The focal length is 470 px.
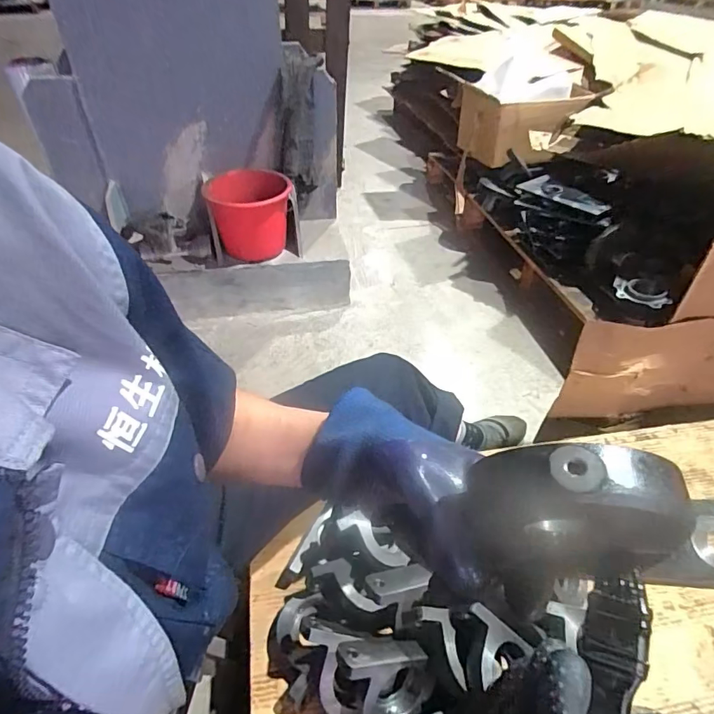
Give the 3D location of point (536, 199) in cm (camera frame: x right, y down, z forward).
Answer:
(48.7, -42.6, 127.0)

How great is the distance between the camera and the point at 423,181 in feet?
6.90

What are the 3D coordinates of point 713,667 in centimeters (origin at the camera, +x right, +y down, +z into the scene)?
(45.3, 39.4, 59.5)

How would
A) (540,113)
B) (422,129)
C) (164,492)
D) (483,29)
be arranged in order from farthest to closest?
(422,129) > (483,29) > (540,113) > (164,492)

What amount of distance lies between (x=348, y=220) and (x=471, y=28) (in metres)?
1.22

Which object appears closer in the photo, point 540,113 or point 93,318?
point 93,318

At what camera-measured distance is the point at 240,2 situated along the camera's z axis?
1043 millimetres

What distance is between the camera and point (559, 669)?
0.18m

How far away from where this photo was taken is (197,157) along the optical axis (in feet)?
4.07

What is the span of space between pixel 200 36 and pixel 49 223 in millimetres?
1193

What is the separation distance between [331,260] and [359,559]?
855 millimetres

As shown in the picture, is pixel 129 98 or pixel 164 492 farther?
pixel 129 98

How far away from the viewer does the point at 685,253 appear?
3.586 feet

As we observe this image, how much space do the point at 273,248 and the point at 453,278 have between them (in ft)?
2.01

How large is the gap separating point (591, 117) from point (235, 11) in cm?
104.1

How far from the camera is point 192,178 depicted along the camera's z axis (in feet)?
4.13

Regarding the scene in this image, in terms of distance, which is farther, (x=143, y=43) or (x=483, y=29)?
(x=483, y=29)

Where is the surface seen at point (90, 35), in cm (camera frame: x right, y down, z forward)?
(-62.4, -75.2, 109.7)

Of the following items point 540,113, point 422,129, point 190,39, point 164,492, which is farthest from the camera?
point 422,129

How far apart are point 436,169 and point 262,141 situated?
1.02 meters

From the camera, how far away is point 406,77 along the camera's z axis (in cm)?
244.3

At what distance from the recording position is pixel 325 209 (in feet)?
4.74

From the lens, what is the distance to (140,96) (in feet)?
3.91
